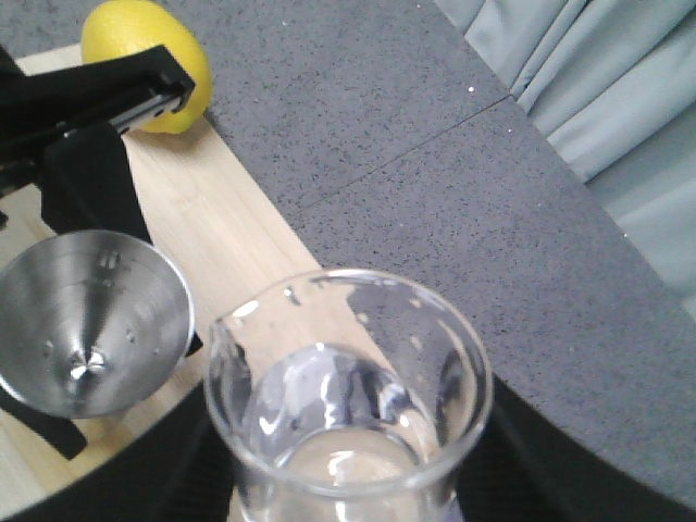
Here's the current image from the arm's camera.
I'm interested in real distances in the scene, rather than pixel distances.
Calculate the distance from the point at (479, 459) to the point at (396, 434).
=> Looks like 4.4 cm.
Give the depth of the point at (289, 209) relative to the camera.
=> About 37.9 cm from the camera.
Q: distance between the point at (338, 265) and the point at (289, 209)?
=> Estimated: 5.3 cm.
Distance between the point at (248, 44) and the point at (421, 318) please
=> approx 37.8 cm
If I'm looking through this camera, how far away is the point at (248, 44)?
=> Looks like 43.0 cm.
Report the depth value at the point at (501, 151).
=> That's 51.1 cm.
